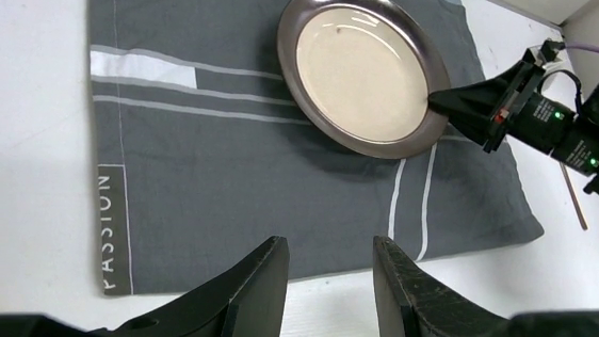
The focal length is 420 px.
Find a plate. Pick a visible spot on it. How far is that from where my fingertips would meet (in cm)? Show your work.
Where the fingertips would meet: at (327, 243), depth ~ 14.9 cm
Plate: at (360, 66), depth ~ 48.9 cm
Forward = object depth - fingertip depth = 48.9 - 14.9 = 34.0 cm
Right of the fingertips ~ 2.5 cm
Down from the fingertips ~ -17.0 cm
Straight-line distance = sqrt(forward**2 + right**2 + down**2) = sqrt(34.0**2 + 2.5**2 + (-17.0)**2) = 38.1 cm
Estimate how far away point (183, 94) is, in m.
0.38
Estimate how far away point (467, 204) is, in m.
0.54
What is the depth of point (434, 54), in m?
0.53
